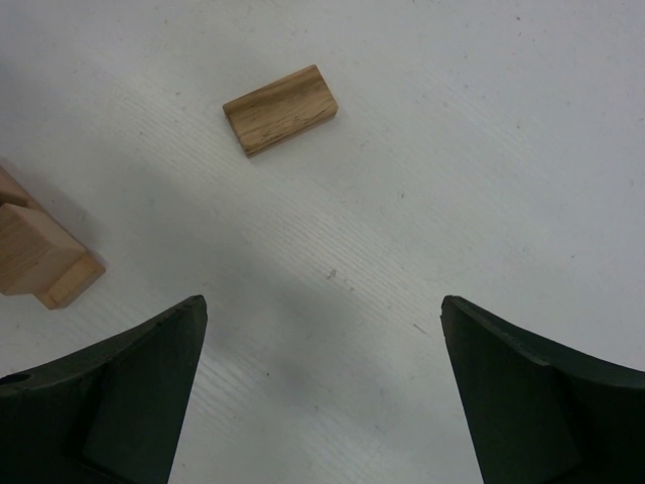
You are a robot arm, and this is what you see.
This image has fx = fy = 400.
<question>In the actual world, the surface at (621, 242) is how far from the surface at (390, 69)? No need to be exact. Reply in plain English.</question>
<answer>The Euclidean distance from the surface at (621, 242) to the surface at (390, 69) measures 191mm.</answer>
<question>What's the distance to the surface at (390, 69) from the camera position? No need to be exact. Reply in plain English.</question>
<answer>From the viewpoint of this photo, the surface at (390, 69) is 249mm away.</answer>
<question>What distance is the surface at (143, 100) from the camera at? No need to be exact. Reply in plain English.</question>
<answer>The surface at (143, 100) appears at a camera distance of 228mm.</answer>
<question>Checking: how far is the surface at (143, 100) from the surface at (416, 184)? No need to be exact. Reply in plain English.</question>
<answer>The distance separating the surface at (143, 100) and the surface at (416, 184) is roughly 169mm.</answer>
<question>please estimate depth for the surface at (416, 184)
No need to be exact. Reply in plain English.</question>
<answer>The range from the camera to the surface at (416, 184) is 246mm.</answer>
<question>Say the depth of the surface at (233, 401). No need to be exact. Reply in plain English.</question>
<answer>The depth of the surface at (233, 401) is 223mm.</answer>
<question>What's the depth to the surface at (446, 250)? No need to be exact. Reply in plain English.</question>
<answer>The distance from the camera to the surface at (446, 250) comes out to 245mm.</answer>
